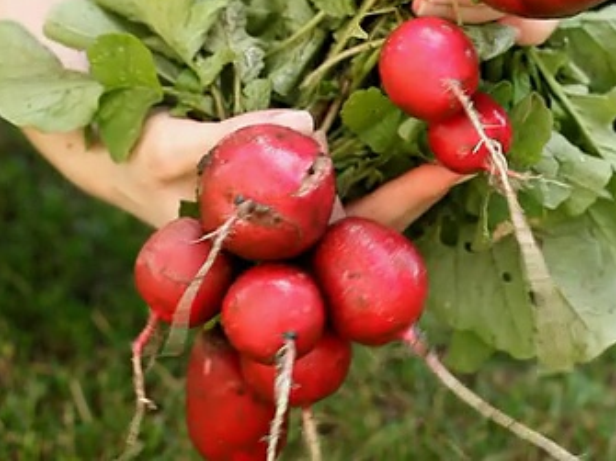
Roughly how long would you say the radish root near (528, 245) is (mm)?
99 mm
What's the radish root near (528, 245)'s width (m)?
0.006 m
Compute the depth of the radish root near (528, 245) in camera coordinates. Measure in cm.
60.7 cm
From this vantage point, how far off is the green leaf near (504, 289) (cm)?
73.6 cm
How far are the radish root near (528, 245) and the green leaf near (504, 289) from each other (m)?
0.132 m
